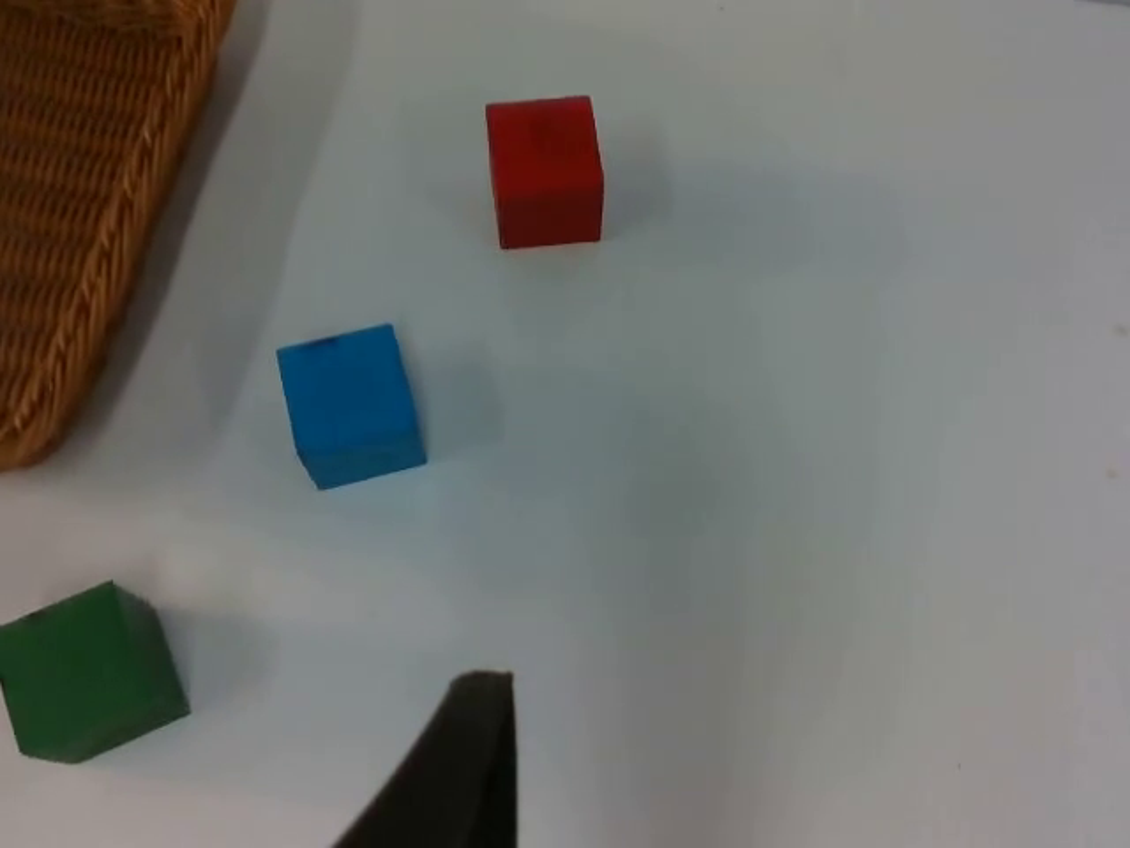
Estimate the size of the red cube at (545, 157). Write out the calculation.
True size: about 6.5 cm
Endpoints: (540, 102), (553, 244)
Apparent size = sqrt((553 - 540)^2 + (244 - 102)^2) = 143 px
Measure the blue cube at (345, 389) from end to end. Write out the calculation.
True size: about 6.3 cm
Endpoints: (333, 339), (368, 477)
Apparent size = sqrt((368 - 333)^2 + (477 - 339)^2) = 142 px
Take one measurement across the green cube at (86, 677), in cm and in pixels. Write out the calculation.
True size: about 6.2 cm
Endpoints: (56, 602), (114, 747)
Apparent size = sqrt((114 - 56)^2 + (747 - 602)^2) = 156 px
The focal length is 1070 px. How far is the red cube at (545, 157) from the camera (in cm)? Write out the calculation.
Distance from the camera = focal length * true size / apparent size = 1070 * 6.5 / 143 = 48.6 cm
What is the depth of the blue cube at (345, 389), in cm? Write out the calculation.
Distance from the camera = focal length * true size / apparent size = 1070 * 6.3 / 142 = 47.5 cm
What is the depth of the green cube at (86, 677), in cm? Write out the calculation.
Distance from the camera = focal length * true size / apparent size = 1070 * 6.2 / 156 = 42.5 cm
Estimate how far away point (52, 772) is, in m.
0.435
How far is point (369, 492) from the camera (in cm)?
47.8
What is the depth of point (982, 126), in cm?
55.3
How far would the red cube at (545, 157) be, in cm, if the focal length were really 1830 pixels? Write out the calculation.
Distance from the camera = focal length * true size / apparent size = 1830 * 6.5 / 143 = 83.2 cm
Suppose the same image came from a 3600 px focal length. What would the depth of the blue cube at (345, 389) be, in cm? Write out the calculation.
Distance from the camera = focal length * true size / apparent size = 3600 * 6.3 / 142 = 159.7 cm
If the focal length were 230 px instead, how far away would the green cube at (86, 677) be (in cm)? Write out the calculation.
Distance from the camera = focal length * true size / apparent size = 230 * 6.2 / 156 = 9.1 cm
